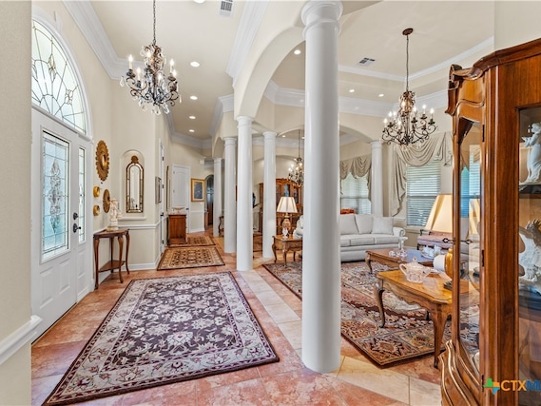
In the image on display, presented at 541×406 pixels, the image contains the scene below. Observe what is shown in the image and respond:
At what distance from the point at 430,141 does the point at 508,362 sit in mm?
6291

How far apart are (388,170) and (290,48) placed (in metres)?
5.39

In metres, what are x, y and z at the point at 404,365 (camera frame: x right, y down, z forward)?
(1.03, 1.26, 2.02)

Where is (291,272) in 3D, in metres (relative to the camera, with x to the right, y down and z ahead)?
(0.36, 1.24, 4.58)

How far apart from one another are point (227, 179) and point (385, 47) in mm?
4227

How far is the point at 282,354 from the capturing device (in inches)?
83.9

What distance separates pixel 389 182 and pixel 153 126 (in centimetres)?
597

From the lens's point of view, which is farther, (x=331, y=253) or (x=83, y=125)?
(x=83, y=125)

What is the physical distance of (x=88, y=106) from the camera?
3.37 metres

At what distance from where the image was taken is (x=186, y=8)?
10.0 ft

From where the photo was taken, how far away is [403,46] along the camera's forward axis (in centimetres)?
401

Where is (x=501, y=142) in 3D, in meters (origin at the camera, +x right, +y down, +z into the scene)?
(0.66, -0.18, 0.76)

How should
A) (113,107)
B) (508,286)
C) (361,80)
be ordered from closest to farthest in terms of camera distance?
(508,286) < (113,107) < (361,80)

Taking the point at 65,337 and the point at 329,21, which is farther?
the point at 65,337

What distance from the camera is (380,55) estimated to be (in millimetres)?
4257

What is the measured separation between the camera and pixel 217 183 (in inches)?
331

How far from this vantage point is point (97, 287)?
3.60 m

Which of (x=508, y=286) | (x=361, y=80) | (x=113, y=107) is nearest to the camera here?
(x=508, y=286)

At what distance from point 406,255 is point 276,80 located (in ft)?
13.0

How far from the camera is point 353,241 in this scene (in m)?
5.21

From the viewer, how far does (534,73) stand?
2.36ft

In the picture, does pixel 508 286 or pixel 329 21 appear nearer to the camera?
pixel 508 286

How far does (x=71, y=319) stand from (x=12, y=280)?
8.16 ft
